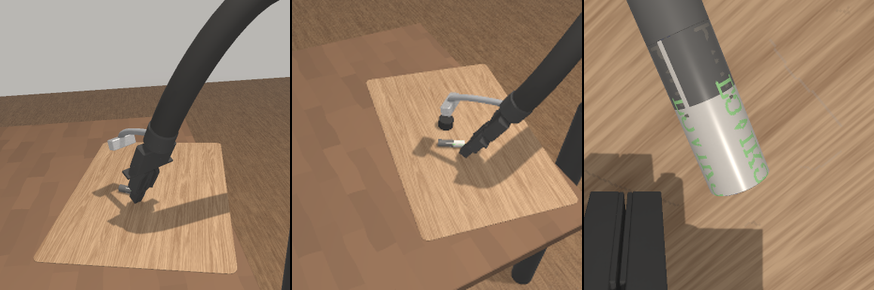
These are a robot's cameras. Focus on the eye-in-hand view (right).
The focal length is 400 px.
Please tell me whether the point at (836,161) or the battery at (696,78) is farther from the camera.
The point at (836,161)

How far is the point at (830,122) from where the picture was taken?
Approximately 12.9 centimeters

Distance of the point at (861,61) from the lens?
Approximately 12.6 centimeters

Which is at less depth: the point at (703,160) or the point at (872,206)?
The point at (703,160)

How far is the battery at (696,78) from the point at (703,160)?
Approximately 2.3 centimeters

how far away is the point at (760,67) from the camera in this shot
Approximately 12.2 centimeters

